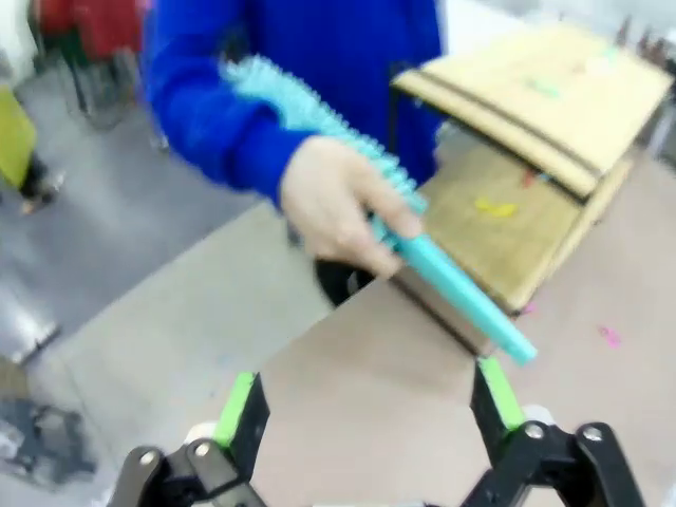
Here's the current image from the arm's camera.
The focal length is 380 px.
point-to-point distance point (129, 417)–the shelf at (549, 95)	5.8 feet
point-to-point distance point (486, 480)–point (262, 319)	5.2 feet
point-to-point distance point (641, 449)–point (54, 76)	19.7 feet
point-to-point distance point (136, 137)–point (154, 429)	6.6 feet
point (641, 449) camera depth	1.3 feet
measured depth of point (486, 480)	0.3 feet
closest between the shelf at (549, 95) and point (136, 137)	the shelf at (549, 95)
